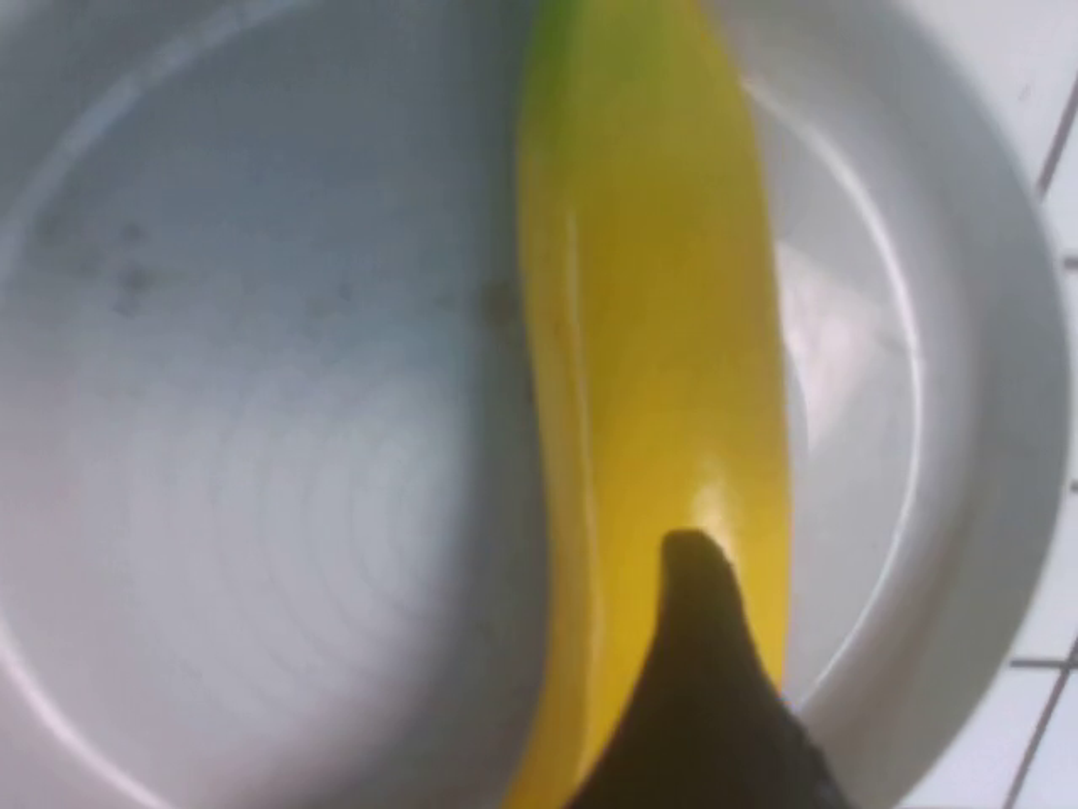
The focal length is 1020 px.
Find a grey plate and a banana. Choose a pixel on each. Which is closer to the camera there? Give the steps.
Grey plate: pixel (272, 498), depth ≈ 16.5 cm
Banana: pixel (645, 240), depth ≈ 13.9 cm
Depths: 13.9 < 16.5
Closer to the camera: banana
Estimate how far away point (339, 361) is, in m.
0.158
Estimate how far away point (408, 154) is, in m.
0.148
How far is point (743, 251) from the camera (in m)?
0.144
